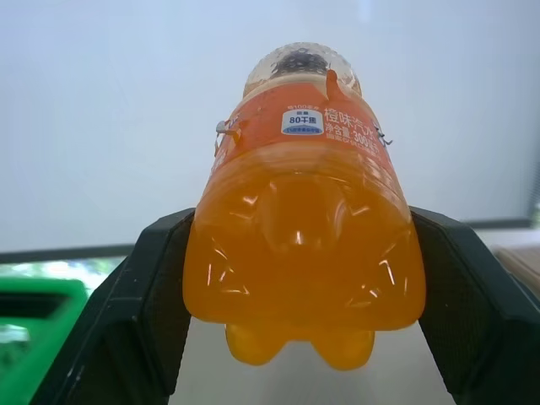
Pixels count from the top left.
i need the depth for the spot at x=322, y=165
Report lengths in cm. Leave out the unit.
7.5
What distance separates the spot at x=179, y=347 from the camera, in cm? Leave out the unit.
7.6
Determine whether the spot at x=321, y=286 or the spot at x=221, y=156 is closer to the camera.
spot at x=321, y=286
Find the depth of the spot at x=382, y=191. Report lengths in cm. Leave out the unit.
7.6
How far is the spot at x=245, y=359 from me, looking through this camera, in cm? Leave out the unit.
8.0
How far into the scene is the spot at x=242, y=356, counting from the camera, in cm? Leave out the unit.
8.0
